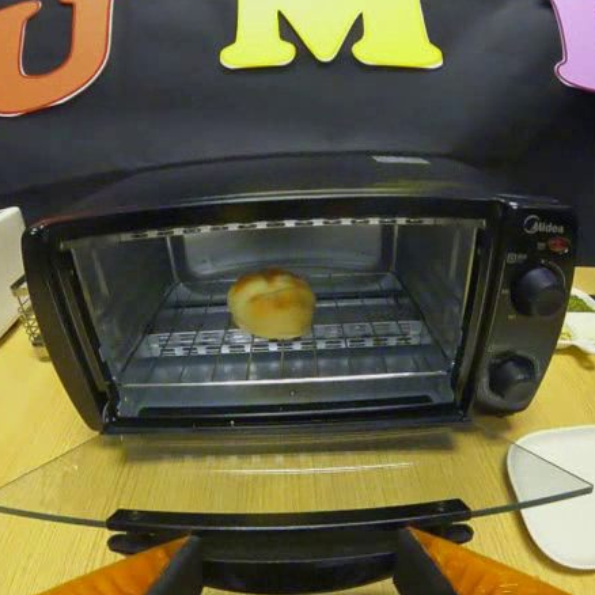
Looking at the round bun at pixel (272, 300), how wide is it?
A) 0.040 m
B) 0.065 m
B) 0.065 m
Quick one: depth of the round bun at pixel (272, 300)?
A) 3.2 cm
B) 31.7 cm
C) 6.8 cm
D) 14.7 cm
B) 31.7 cm
